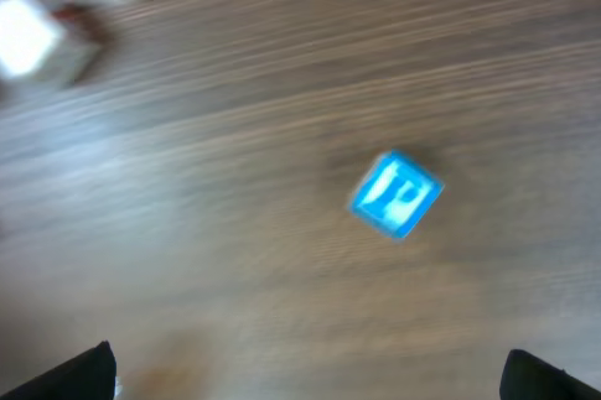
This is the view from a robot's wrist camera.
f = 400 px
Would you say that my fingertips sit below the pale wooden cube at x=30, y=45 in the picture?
yes
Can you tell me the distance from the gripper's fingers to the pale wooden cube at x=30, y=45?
19.5 centimeters
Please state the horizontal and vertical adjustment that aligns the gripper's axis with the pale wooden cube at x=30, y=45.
left by 13.0 centimeters / up by 6.9 centimeters
